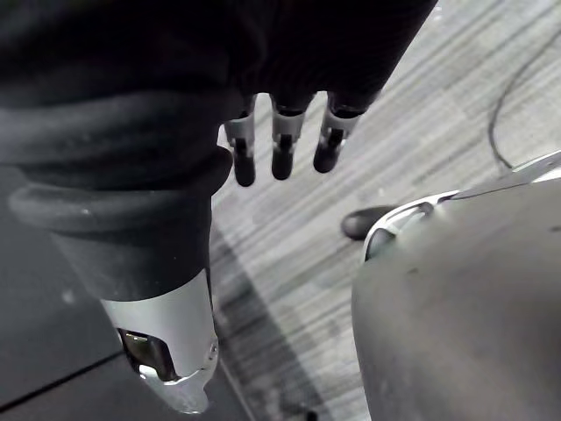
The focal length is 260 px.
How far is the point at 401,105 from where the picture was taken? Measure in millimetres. 541 mm
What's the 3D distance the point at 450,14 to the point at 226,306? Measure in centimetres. 80.4 cm
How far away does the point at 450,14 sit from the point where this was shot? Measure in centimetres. 50.5 cm
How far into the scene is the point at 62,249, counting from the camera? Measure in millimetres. 61 mm
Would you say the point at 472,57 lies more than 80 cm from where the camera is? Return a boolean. false
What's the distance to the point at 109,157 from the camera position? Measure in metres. 0.048 m
